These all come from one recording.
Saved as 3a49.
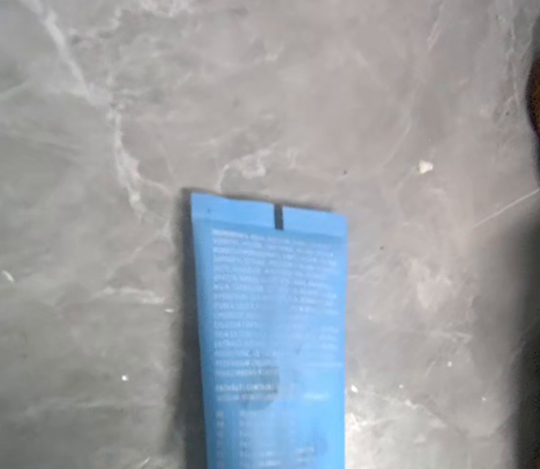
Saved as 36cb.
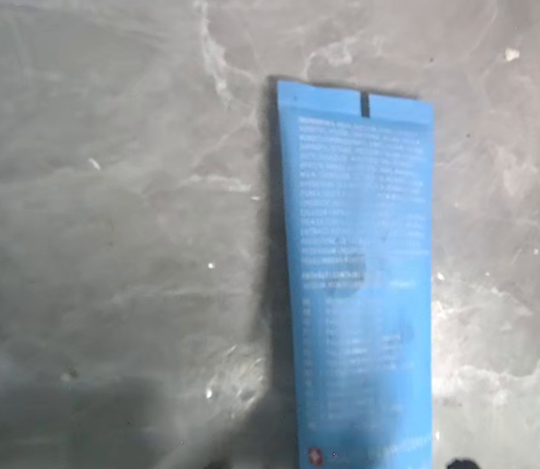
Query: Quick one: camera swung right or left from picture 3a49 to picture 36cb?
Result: left
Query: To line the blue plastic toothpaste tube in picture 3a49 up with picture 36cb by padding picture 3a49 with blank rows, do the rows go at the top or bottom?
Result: bottom
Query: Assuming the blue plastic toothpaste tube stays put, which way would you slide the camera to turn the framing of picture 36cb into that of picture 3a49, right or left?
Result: right
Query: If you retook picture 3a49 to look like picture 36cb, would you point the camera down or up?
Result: down
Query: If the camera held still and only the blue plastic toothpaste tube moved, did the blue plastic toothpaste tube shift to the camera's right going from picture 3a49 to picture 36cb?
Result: yes
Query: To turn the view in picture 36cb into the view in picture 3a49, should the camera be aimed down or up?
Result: up
